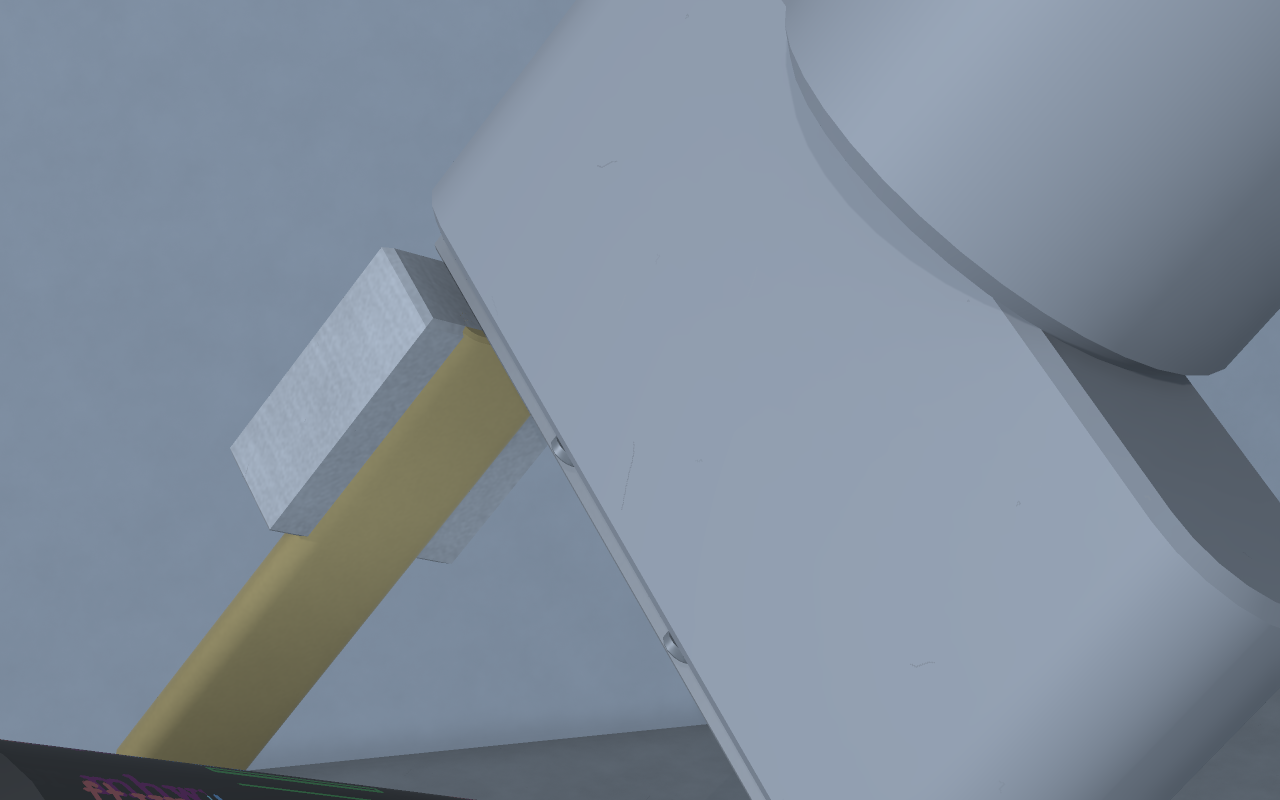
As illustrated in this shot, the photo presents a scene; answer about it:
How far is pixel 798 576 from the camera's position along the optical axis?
397 mm

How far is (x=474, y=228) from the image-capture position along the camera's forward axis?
17.67 inches

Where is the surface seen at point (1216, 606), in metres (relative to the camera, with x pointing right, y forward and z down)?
(0.061, 0.360, 0.022)

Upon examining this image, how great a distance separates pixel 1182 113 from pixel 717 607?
0.277 ft

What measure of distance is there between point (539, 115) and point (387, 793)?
10.5 centimetres

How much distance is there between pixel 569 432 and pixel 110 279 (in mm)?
2982

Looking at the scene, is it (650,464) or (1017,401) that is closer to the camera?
(1017,401)

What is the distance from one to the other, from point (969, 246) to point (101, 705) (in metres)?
3.201

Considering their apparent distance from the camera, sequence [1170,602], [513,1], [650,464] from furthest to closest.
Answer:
[513,1]
[650,464]
[1170,602]

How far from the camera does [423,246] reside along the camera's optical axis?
11.247ft

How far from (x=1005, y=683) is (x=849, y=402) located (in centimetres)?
4.2

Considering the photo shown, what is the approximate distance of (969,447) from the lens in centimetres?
38.2

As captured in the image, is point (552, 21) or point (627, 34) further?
point (552, 21)

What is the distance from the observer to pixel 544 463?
11.589 ft

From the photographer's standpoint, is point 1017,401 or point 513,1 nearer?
point 1017,401

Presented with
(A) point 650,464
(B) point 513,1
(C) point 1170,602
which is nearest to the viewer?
(C) point 1170,602

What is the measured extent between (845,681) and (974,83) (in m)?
0.070

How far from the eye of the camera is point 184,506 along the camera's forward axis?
3456 millimetres

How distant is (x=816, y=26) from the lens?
386 mm

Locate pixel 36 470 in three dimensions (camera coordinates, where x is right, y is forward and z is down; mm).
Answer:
(-602, 3408, 70)

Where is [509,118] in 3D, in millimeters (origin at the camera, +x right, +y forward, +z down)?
(-17, 448, -37)

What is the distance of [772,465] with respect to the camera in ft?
1.322

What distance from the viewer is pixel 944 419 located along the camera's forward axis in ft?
1.264
